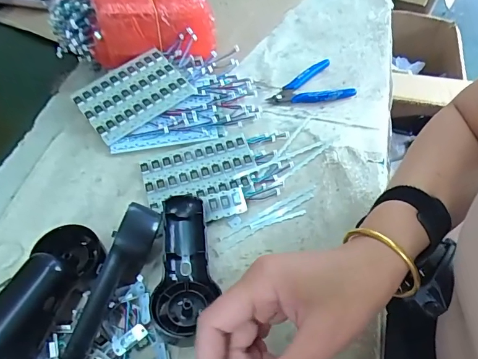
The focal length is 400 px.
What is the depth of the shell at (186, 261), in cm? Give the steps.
Opposite edges: (198, 198), (178, 345)
Physical span parallel to the image plane ≈ 14.3 cm
Span in the image = √((198 − 178)² + (345 − 198)²) = 148 px
Depth = focal length × physical span / span in the image = 400 × 14.3 / 148 = 38.6 cm
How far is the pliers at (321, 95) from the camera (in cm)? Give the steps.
Opposite edges: (274, 104), (351, 87)
Physical span parallel to the image plane ≈ 10.8 cm
Span in the image = √((351 − 274)² + (104 − 87)²) = 79 px
Depth = focal length × physical span / span in the image = 400 × 10.8 / 79 = 54.7 cm
